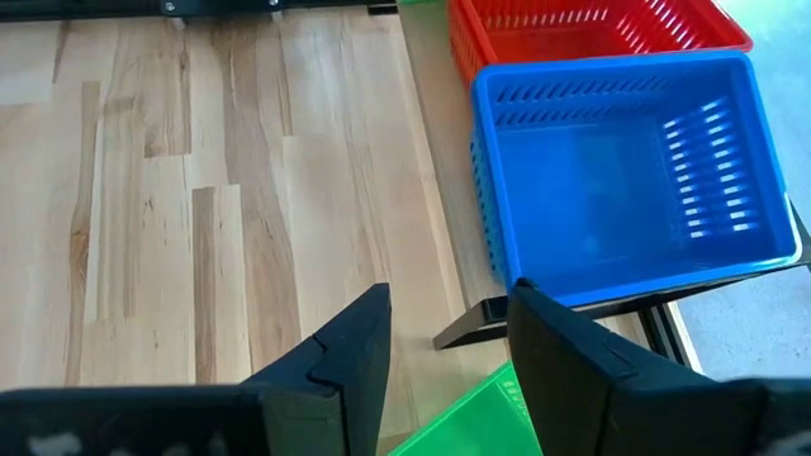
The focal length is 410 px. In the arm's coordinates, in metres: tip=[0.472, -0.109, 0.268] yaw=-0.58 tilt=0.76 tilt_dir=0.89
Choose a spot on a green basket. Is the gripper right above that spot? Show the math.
Green basket: at (483, 426)
Where the gripper would land: (396, 370)
Offset right in the image ≈ 0.075 m
Offset up in the image ≈ -0.045 m
Image right, in the arm's axes = (cos(yaw), sin(yaw)) = (cos(-0.58), sin(-0.58)) = (0.836, -0.548)
Image up, in the arm's axes = (-sin(yaw), cos(yaw)) = (0.548, 0.836)
Move = offset right × image right + offset up × image up = 0.075 × (0.836, -0.548) + (-0.045) × (0.548, 0.836) = (0.038, -0.079) m
Target = tip + move = (0.472, -0.109) + (0.038, -0.079) = (0.510, -0.188) m
Distance to move = √(0.038² + (-0.079)²) = 0.088 m
Lined up (within 0.02 m)? 0.088 ≥ 0.02, so no
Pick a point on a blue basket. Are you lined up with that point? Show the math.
Blue basket: at (629, 179)
Where the gripper would land: (396, 370)
Offset right in the image ≈ 0.139 m
Offset up in the image ≈ 0.109 m
Image right, in the arm's axes = (cos(yaw), sin(yaw)) = (cos(-0.58), sin(-0.58)) = (0.836, -0.548)
Image up, in the arm's axes = (-sin(yaw), cos(yaw)) = (0.548, 0.836)
Move = offset right × image right + offset up × image up = 0.139 × (0.836, -0.548) + 0.109 × (0.548, 0.836) = (0.176, 0.015) m
Target = tip + move = (0.472, -0.109) + (0.176, 0.015) = (0.648, -0.094) m
Distance to move = √(0.176² + 0.015²) = 0.177 m
Lined up (within 0.02 m)? 0.177 ≥ 0.02, so no
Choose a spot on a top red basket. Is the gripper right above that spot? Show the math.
Top red basket: at (504, 31)
Where the gripper would land: (396, 370)
Offset right in the image ≈ 0.080 m
Offset up in the image ≈ 0.272 m
Image right, in the arm's axes = (cos(yaw), sin(yaw)) = (cos(-0.58), sin(-0.58)) = (0.836, -0.548)
Image up, in the arm's axes = (-sin(yaw), cos(yaw)) = (0.548, 0.836)
Move = offset right × image right + offset up × image up = 0.080 × (0.836, -0.548) + 0.272 × (0.548, 0.836) = (0.216, 0.184) m
Target = tip + move = (0.472, -0.109) + (0.216, 0.184) = (0.688, 0.075) m
Distance to move = √(0.216² + 0.184²) = 0.284 m
Lined up (within 0.02 m)? 0.284 ≥ 0.02, so no
